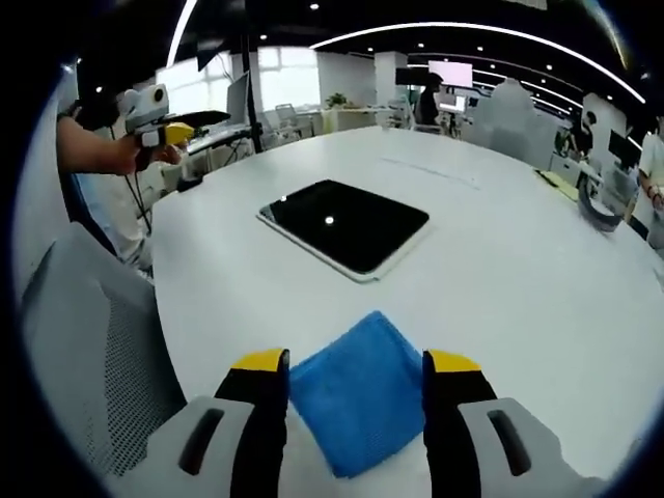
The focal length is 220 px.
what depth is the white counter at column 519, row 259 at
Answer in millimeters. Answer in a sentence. The white counter at column 519, row 259 has a depth from the camera of 222 mm.
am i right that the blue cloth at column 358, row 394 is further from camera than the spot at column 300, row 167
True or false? False
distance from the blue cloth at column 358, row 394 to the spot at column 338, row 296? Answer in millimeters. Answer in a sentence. Measured in 3D, the distance from the blue cloth at column 358, row 394 to the spot at column 338, row 296 is 102 mm.
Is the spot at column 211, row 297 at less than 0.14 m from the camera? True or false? False
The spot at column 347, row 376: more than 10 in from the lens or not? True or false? False
